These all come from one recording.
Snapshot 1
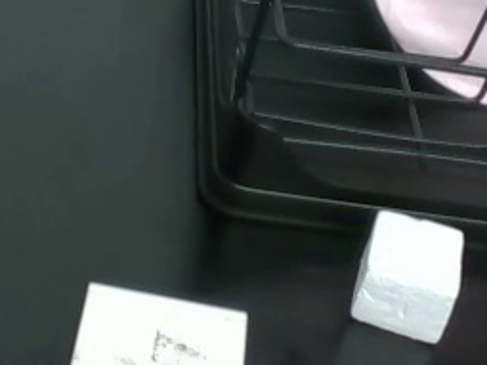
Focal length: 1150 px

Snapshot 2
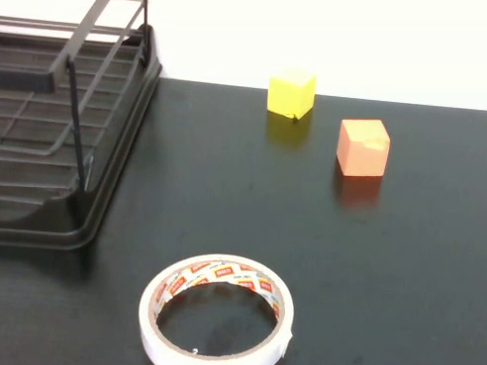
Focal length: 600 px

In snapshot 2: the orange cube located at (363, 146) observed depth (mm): 529
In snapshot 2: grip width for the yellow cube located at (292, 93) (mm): 47
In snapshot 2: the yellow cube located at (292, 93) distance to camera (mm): 594
